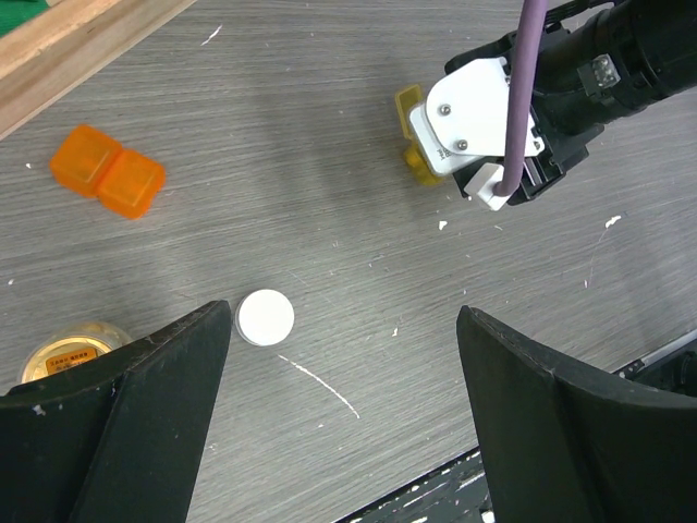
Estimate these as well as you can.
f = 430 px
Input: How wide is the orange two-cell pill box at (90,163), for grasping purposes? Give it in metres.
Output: around 0.035 metres
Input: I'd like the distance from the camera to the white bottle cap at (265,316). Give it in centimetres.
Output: around 29.5 centimetres
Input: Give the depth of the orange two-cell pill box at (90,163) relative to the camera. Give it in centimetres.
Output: around 25.6 centimetres
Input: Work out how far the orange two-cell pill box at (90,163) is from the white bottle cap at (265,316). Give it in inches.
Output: around 5.7 inches
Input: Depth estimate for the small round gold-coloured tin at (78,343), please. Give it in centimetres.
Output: around 17.6 centimetres
